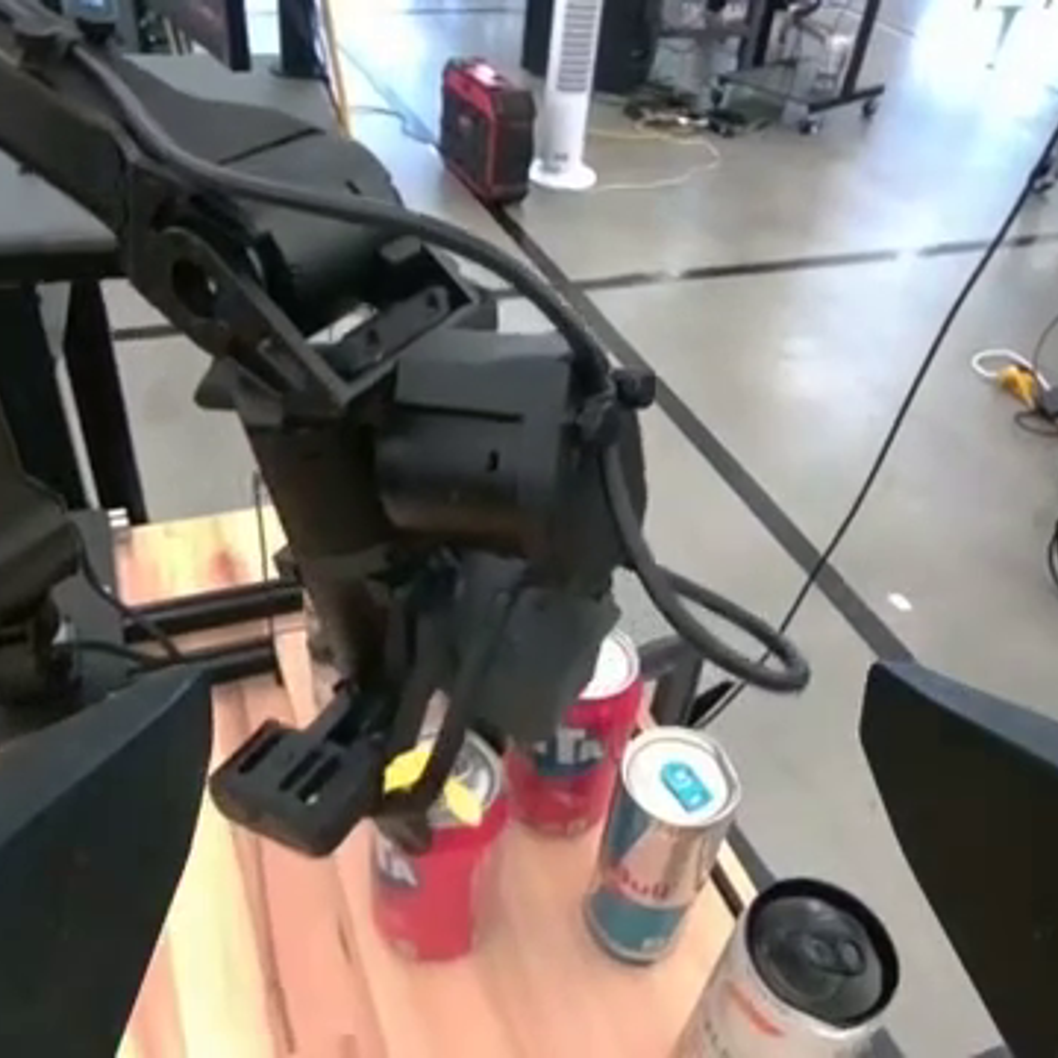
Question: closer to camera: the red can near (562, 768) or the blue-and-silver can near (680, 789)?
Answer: The blue-and-silver can

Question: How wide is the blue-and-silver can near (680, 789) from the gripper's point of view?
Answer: 50 millimetres

